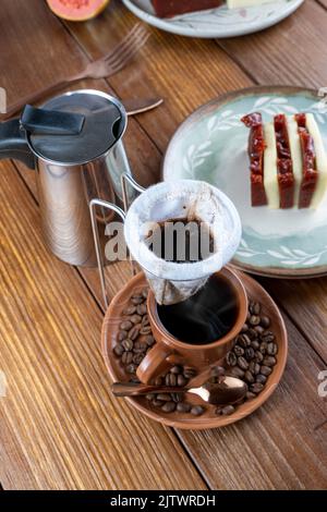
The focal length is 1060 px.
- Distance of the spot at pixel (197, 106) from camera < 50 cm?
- No.
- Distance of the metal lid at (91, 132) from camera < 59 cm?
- No.
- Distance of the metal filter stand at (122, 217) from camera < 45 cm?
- No.
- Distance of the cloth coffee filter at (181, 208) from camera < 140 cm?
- Yes.
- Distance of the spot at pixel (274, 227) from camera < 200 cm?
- Yes.
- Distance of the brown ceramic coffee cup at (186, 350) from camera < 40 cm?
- No.
